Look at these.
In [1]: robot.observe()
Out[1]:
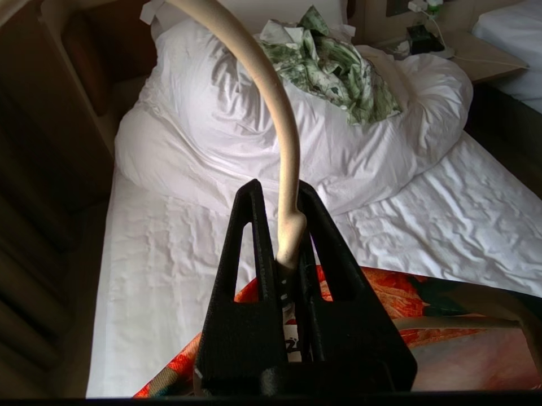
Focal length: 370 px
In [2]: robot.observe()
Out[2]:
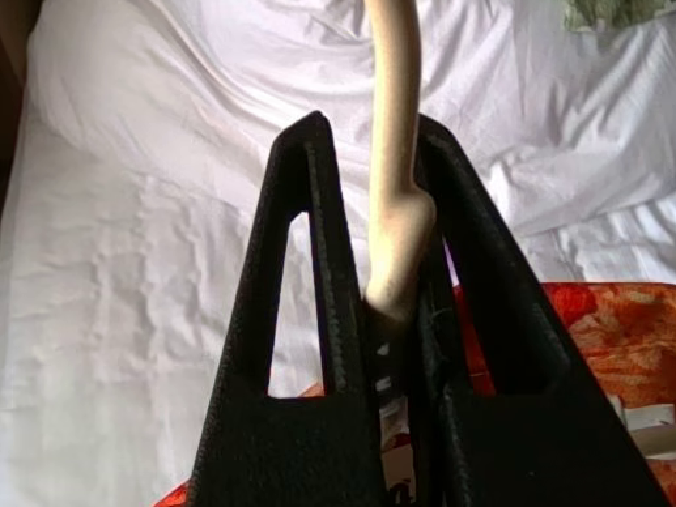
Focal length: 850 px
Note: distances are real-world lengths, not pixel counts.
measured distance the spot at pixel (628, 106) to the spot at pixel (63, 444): 0.73 m
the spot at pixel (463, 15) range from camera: 0.90 m
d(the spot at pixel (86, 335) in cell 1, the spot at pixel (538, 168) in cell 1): 2.14 m
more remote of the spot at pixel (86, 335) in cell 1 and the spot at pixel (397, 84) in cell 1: the spot at pixel (86, 335) in cell 1
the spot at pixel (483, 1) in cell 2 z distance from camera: 0.90 m
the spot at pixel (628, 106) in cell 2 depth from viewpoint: 0.96 m
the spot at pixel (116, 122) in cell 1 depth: 1.43 m
